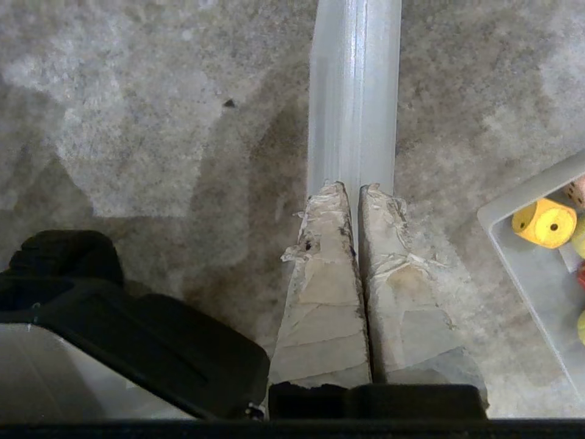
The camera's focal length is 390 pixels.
How far does point (176, 384) lie from the point of view of this shot?
[A] 32.1 centimetres [B] 53.5 centimetres [C] 89.1 centimetres [D] 148.3 centimetres
Answer: A
I want to know how far point (38, 27) is from the camera.
[A] 47.6 centimetres [B] 33.4 centimetres
Answer: A
Of the two, point (186, 29) and point (52, 185), which one is farther back?
[A] point (52, 185) [B] point (186, 29)
Answer: A
So is point (431, 82) further from the camera than 100 centimetres, would you say?
[A] No [B] Yes
Answer: A
Give the depth of point (265, 43) relative to the camera.
[A] 12.4 centimetres [B] 23.6 centimetres [C] 44.7 centimetres [D] 6.6 centimetres
Answer: C
what is distance of point (537, 303) to the camera
[A] 75.0 centimetres [B] 30.5 centimetres [C] 47.9 centimetres [D] 19.5 centimetres
Answer: C
Please give distance of point (431, 82) from point (38, 27).
[A] 46.3 centimetres [B] 99.4 centimetres [C] 21.6 centimetres
Answer: A
